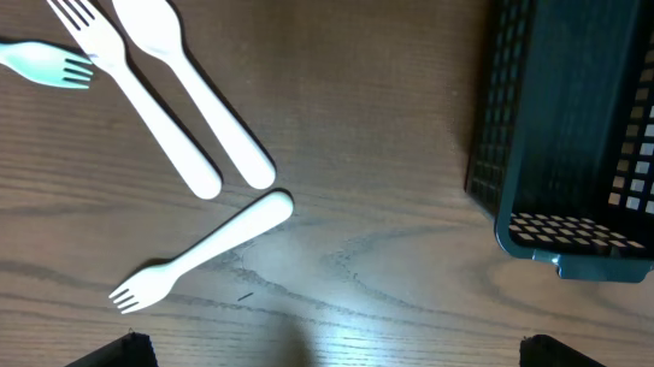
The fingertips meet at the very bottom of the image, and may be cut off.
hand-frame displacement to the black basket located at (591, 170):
right 19.8 cm, down 2.6 cm, forward 21.1 cm
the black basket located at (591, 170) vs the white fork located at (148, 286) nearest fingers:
white fork
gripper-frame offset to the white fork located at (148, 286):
left 13.9 cm, down 10.6 cm, forward 17.1 cm
